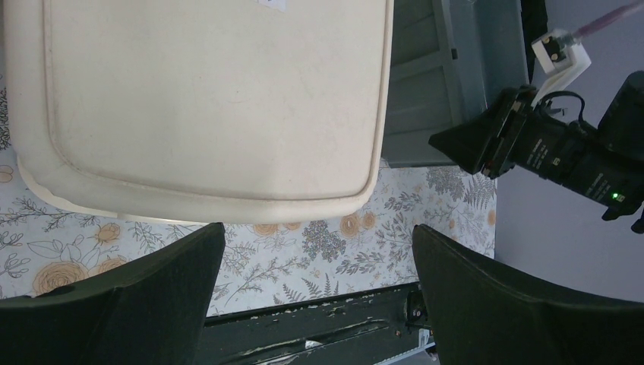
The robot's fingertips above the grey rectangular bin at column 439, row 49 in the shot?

no

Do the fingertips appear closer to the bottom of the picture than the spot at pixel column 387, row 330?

no

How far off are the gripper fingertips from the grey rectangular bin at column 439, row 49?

336 mm

